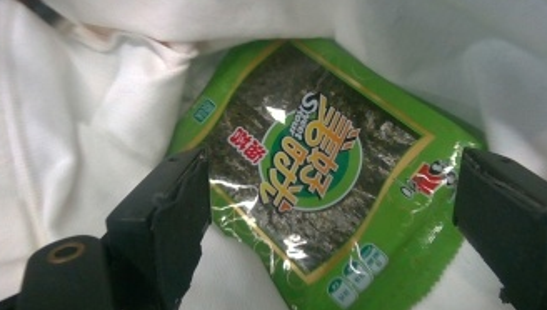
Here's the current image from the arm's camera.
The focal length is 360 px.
Q: When you look at this picture and think about how far things are from the camera, which would you say is nearer, the surface at (439, 34) or the surface at (347, 207)?
A: the surface at (439, 34)
Q: closer one? the surface at (532, 205) / the surface at (366, 80)
A: the surface at (532, 205)
Q: I'd like the distance from the camera to the surface at (262, 284).
A: 14.7 centimetres
Q: Is distance camera to the surface at (262, 149) smaller than 10 centimetres? (yes/no)
A: no
Q: depth from camera for the surface at (122, 119)
A: 17.5 centimetres
Q: How far is the surface at (366, 80) away from the surface at (262, 284)?
A: 10.4 centimetres
Q: what is distance between the surface at (122, 119) and the surface at (262, 149)
A: 6.7 centimetres
